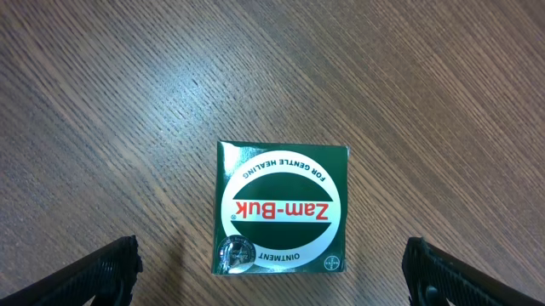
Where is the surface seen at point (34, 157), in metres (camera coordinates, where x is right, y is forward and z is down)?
(-0.122, 0.140, 0.002)

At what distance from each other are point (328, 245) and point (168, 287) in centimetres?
8.8

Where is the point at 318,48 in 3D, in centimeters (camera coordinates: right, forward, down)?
(2.7, 16.6, -6.3)

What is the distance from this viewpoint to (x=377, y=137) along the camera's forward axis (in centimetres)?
17.0

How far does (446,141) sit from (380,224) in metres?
0.070

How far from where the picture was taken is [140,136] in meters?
0.148

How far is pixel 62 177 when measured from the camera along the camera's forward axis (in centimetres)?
14.1

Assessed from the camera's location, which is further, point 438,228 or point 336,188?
point 438,228

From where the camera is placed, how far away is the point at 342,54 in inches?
6.64

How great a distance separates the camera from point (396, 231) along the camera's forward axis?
0.554 ft

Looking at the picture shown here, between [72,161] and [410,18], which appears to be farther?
[410,18]

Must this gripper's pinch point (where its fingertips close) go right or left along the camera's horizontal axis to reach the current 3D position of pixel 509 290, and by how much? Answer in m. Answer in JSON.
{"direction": "right", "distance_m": 0.053}

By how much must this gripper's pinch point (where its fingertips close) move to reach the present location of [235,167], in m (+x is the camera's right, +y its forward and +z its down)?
(-0.017, 0.035, -0.027)

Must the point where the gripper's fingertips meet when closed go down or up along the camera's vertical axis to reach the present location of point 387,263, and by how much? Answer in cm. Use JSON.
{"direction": "down", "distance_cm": 3.3}

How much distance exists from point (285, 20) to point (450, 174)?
14.2 cm

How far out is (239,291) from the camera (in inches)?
6.01

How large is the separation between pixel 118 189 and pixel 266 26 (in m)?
0.123

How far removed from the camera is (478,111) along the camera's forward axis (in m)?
0.182

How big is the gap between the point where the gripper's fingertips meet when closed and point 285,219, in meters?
0.036

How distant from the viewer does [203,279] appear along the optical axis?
150mm

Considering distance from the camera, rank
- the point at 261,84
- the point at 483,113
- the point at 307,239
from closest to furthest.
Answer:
the point at 307,239, the point at 261,84, the point at 483,113

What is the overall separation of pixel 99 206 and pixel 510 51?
0.276 meters

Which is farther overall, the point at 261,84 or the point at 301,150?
the point at 261,84

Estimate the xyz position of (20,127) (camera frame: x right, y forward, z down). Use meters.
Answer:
(-0.129, 0.140, -0.014)

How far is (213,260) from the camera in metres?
0.129

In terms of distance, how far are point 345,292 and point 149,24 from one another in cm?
19.0

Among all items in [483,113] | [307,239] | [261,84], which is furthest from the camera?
[483,113]
